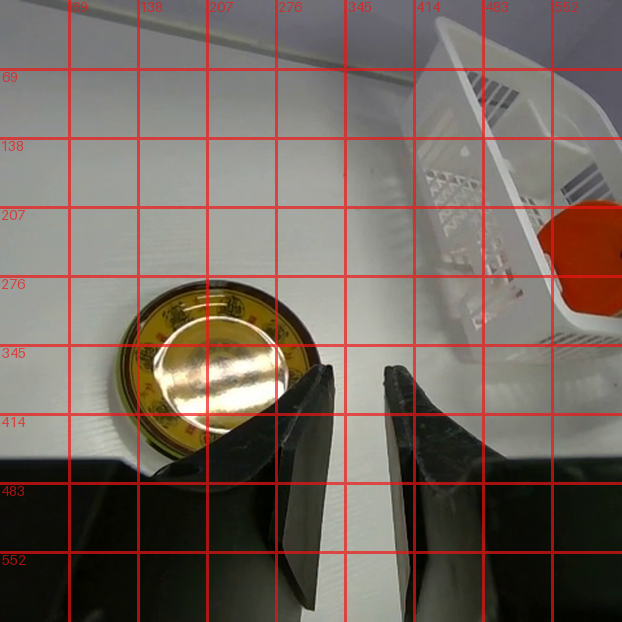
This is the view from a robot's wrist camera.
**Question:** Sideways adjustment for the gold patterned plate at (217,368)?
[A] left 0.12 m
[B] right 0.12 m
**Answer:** A

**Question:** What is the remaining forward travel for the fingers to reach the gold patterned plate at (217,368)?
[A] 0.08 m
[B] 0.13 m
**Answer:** B

